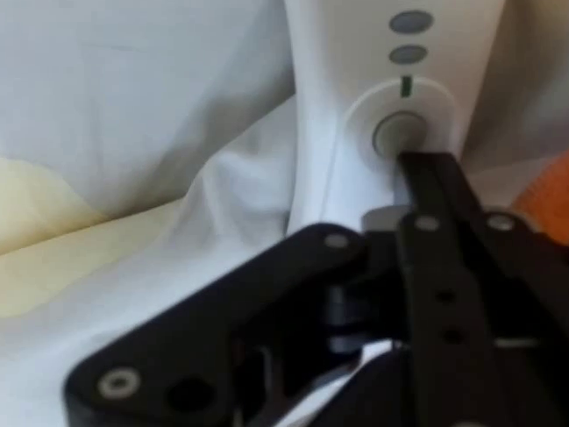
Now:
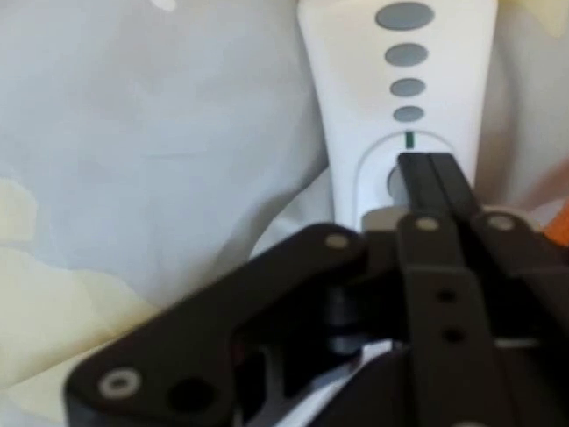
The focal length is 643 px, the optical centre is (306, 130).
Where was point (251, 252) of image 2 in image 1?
[197, 165]
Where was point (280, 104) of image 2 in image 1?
[232, 2]
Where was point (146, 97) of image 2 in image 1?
out of view
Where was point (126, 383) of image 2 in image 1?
on the gripper
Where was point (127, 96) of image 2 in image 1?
out of view
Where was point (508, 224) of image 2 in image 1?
on the gripper
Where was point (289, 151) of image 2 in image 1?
[241, 57]
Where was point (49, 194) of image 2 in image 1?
out of view
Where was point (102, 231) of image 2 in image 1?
[43, 124]
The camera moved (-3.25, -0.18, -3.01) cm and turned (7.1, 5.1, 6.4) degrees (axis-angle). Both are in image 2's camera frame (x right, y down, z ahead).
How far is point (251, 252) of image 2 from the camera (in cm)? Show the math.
Match in image 1: (197, 165)
Lens distortion: small
With the camera's turn undone = (197, 165) rotated by (-7.1, -5.1, -6.4) degrees = (144, 263)
Parallax in x = 144 - 251 = -107 px
Pixels from centre = 144 - 306 = -162 px
Depth = (focal length · move right - pixels from centre · move ahead) / parallax = (643 · (-3.25) - (-162) · (-3.01)) / (-107) = (-2089.75 - 487.62) / (-107) = -2577.37 / (-107) = 24.1 cm
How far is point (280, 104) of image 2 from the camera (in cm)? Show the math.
Match in image 1: (232, 2)
Lens distortion: small
With the camera's turn undone = (232, 2) rotated by (-7.1, -5.1, -6.4) degrees = (166, 94)
Parallax in x = 166 - 280 = -114 px
Pixels from centre = 166 - 306 = -140 px
Depth = (focal length · move right - pixels from centre · move ahead) / parallax = (643 · (-3.25) - (-140) · (-3.01)) / (-114) = (-2089.75 - 421.4) / (-114) = -2511.15 / (-114) = 22.0 cm
